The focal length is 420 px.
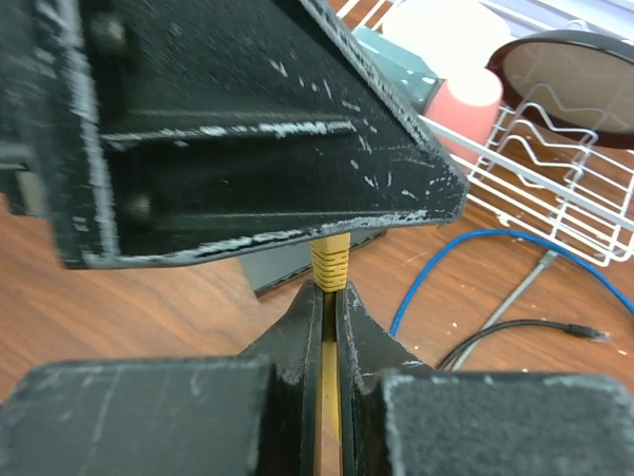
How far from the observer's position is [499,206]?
47.9 cm

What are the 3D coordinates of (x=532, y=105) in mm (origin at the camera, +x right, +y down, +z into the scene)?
(253, -156, 474)

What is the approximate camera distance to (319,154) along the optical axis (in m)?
0.087

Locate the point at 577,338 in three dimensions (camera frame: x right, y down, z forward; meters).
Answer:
(0.270, 0.104, 0.416)

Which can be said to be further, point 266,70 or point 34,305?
point 34,305

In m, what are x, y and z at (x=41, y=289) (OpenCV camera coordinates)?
(-0.284, 0.053, 0.434)

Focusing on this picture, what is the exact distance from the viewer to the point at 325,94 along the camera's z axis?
0.082 meters

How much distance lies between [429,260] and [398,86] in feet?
0.631

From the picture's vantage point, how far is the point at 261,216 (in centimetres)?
8.9

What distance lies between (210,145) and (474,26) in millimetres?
565

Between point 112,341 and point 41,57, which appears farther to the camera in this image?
point 112,341

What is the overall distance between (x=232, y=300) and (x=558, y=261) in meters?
0.361

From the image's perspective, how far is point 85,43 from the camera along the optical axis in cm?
6.3

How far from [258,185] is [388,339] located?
4.3 centimetres

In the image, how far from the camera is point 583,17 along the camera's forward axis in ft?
1.672

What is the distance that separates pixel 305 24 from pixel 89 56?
0.120 ft

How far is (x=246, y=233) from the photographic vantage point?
8.5cm

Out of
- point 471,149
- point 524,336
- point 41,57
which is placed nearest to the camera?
point 41,57

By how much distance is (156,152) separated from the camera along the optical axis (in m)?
0.079

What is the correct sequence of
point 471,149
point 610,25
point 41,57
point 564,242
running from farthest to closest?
point 610,25
point 564,242
point 471,149
point 41,57

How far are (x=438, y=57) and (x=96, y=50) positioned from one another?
53.8 centimetres

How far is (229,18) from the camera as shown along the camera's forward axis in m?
0.074

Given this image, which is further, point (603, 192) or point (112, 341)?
point (603, 192)
